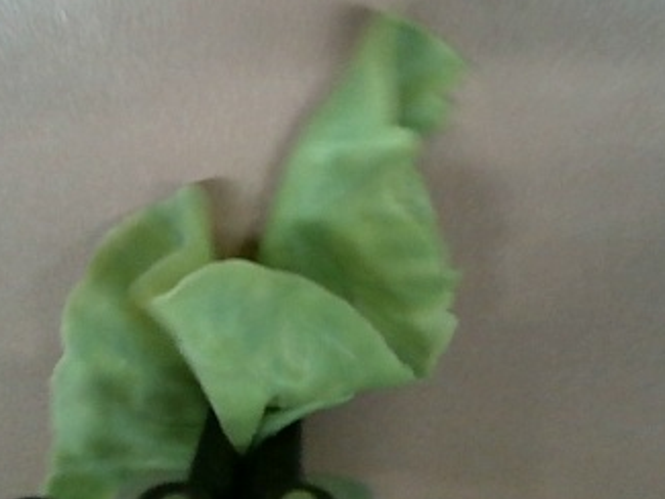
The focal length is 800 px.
Tell me the distance between pixel (344,412) and the green leaf near (312,260). Give it in centimeters. Round it.
4 cm
Give me the range from the camera to pixel (573,483). Give it in centimeters. Round it.
17 cm
Pixel (215,172) is how far from the camera? Give it in centimeters. Round it.
15 cm
